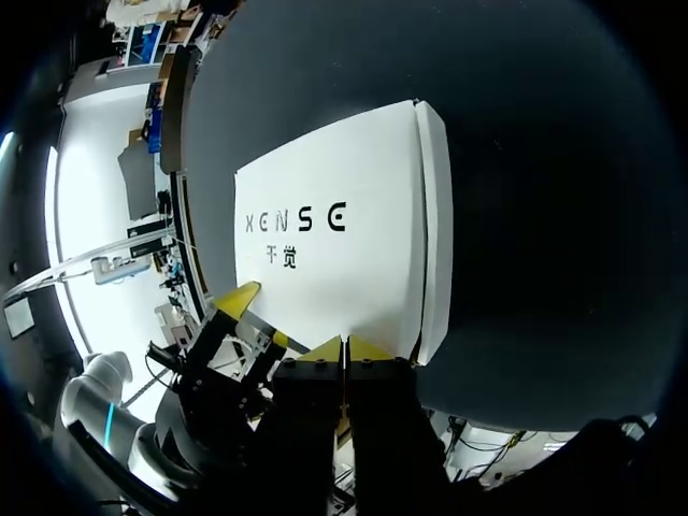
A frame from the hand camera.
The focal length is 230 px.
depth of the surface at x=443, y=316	0.120 m
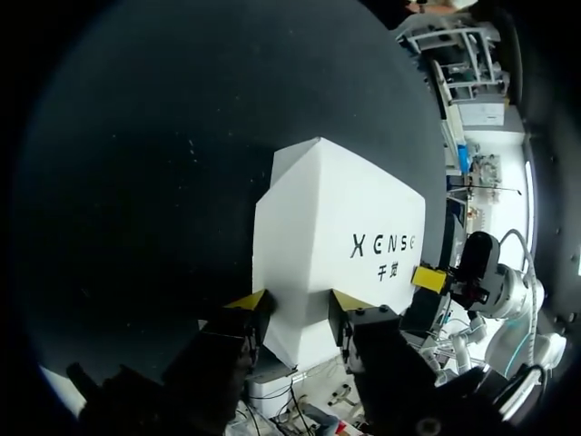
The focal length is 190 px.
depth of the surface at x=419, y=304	0.929 m
